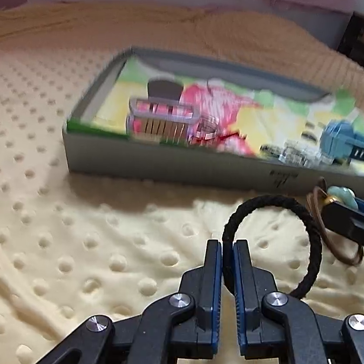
How far into the scene is the yellow blanket at (13, 203), counting from the camera, in centimeters?
=> 15.6
How far back from the lens is the spot at pixel (252, 191), in centimeters?
=> 19.7
camera to the spot at pixel (242, 31) distance pls
In centimeters, please.
=> 71.8
Work out how far the spot at pixel (211, 135) is from the camera's viewpoint. In centimeters, please.
=> 25.5
How much more remote from the camera is the spot at pixel (134, 69) than the spot at pixel (196, 229), in centimeters?
=> 17.5
Please identify which of the spot at pixel (179, 16) and the spot at pixel (282, 313) is nearest the camera.
=> spot at pixel (282, 313)
